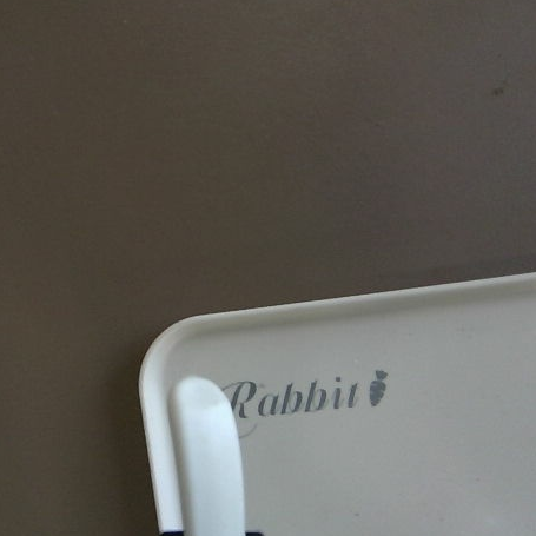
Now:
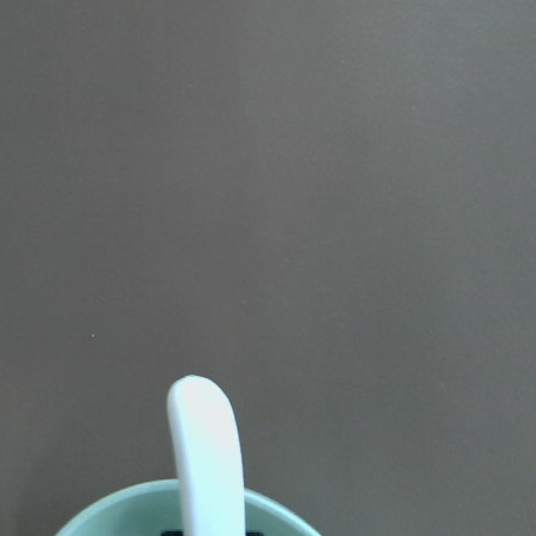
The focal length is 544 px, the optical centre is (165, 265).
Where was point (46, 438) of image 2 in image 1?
out of view
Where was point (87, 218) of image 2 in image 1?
out of view
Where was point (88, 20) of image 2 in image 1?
out of view
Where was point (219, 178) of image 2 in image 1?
out of view
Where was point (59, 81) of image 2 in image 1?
out of view
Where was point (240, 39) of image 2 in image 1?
out of view
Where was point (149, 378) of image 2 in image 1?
out of view
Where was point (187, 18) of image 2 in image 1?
out of view
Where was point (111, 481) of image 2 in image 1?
out of view
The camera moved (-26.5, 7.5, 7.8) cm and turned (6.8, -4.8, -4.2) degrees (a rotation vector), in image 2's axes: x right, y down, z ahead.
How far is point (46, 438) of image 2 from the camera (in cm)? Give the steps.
Match in image 1: out of view, so can't triangulate
Estimated depth ≈ 26.1 cm
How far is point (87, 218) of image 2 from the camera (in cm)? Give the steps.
Match in image 1: out of view, so can't triangulate
Estimated depth ≈ 27.1 cm
